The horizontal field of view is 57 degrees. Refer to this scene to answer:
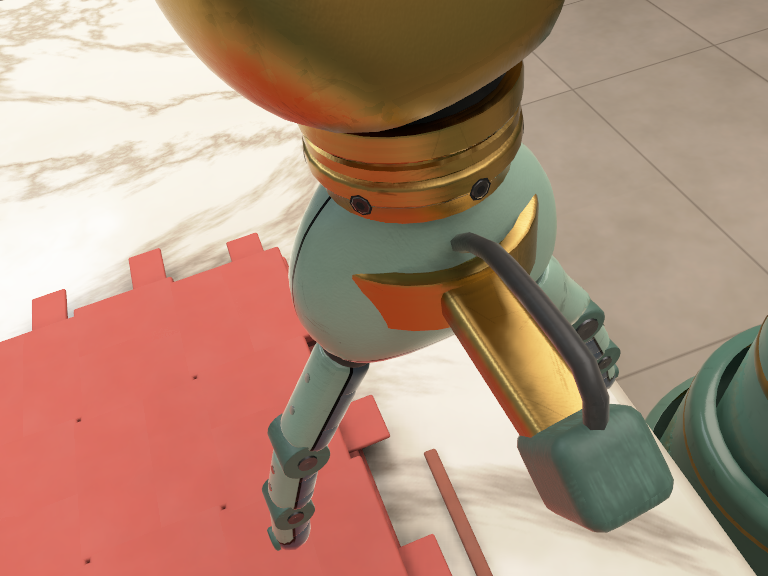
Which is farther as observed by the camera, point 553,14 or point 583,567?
point 583,567

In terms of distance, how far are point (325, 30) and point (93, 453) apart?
1.307ft

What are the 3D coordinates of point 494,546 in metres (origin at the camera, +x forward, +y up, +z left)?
(0.379, -0.139, -0.060)

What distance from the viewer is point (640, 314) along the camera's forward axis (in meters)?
1.402

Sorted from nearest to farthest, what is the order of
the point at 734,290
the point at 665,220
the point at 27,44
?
the point at 27,44 < the point at 734,290 < the point at 665,220

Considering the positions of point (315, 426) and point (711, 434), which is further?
point (711, 434)

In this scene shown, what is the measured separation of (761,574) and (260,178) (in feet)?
1.698

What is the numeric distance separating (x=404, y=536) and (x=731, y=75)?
6.320 ft

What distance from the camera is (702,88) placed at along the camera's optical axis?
6.205ft

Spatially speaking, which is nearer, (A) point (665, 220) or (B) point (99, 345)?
(B) point (99, 345)

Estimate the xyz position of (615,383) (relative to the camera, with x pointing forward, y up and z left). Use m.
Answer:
(0.443, -0.060, -0.146)

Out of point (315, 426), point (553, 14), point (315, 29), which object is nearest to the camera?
point (315, 29)

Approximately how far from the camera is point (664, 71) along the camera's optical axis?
1.969m

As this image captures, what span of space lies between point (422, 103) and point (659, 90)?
6.658 ft

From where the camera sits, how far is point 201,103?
28.95 inches

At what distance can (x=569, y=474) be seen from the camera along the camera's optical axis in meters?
0.090

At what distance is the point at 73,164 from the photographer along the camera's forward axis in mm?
688

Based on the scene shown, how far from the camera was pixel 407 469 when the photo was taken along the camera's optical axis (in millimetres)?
417

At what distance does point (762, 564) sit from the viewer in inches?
20.78

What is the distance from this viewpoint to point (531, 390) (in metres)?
0.104

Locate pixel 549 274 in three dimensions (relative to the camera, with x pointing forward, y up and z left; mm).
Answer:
(156, 3, -37)
